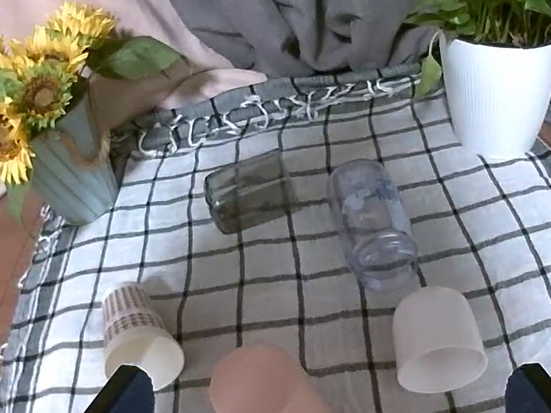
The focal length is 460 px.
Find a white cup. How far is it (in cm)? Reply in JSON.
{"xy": [436, 338], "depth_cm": 30.6}
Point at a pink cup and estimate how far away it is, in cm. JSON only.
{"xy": [274, 410], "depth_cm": 24.1}
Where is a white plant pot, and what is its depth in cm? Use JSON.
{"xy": [499, 96], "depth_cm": 43.7}
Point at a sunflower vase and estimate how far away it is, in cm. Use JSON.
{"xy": [74, 170], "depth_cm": 49.0}
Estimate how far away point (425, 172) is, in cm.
51.2
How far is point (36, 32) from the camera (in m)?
0.409
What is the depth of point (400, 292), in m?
0.408
